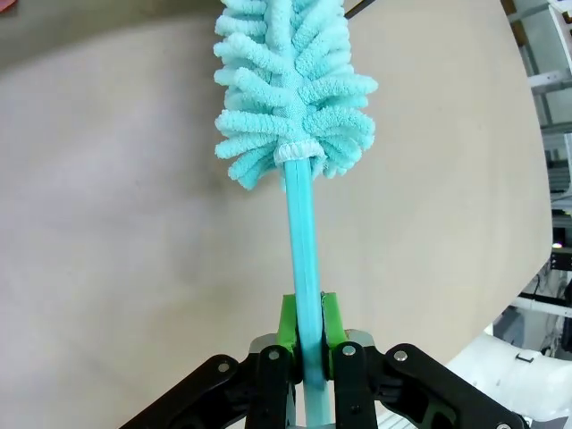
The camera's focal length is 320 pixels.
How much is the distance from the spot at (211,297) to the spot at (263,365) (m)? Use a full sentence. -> From the spot at (211,297) to the spot at (263,365) it is 0.135 meters.
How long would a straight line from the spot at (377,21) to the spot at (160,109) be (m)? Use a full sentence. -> The distance from the spot at (377,21) to the spot at (160,109) is 0.230 meters.
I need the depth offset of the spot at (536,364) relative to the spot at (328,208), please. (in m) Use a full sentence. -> The offset in depth of the spot at (536,364) relative to the spot at (328,208) is 0.130 meters.
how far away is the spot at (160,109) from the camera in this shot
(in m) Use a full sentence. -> The spot at (160,109) sits 0.202 meters from the camera.
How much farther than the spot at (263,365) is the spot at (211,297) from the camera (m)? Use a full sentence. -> The depth of the spot at (211,297) exceeds that of the spot at (263,365) by 0.126 meters.
